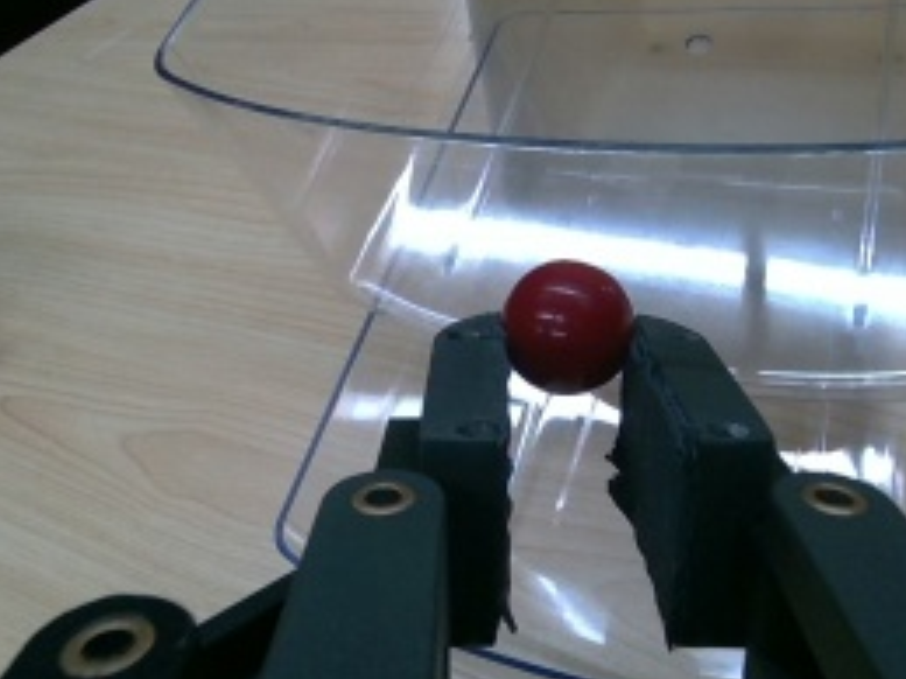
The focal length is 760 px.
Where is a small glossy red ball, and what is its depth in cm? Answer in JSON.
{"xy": [568, 327], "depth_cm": 10.1}
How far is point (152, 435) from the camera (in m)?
0.244
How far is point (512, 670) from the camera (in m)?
0.177
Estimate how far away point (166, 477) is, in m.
0.231
